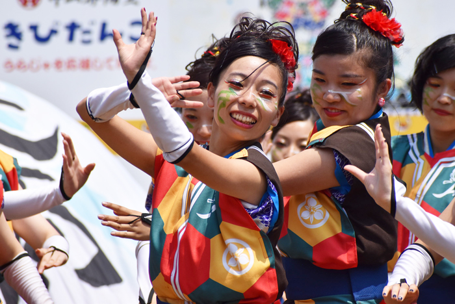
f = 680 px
Relative to the camera, the white wristband at (162, 121) sits at a depth of 4.1 feet.
From where the picture was taken, the spot at pixel (335, 186) is about 4.9 feet away.
The estimated distance from the flower hair clip at (285, 60) to the colorful patchwork vest at (339, 226) is 1.3 feet.
The colorful patchwork vest at (339, 226) appears at a camera distance of 4.8 feet.
